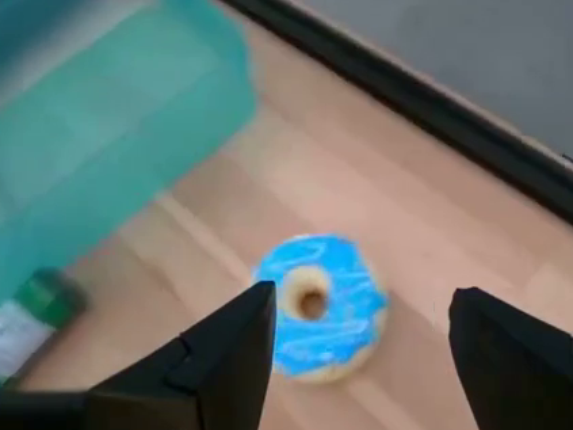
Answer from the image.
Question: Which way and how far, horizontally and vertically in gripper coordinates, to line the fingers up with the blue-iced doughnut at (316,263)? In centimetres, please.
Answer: 1.6 centimetres left, then 5.1 centimetres down

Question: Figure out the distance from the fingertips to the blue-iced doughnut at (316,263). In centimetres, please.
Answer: 13.8 centimetres

